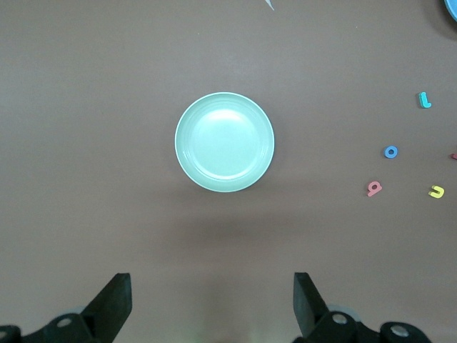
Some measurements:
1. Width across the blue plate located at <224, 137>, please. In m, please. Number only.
0.195
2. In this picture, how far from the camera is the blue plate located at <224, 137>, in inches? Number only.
22.2
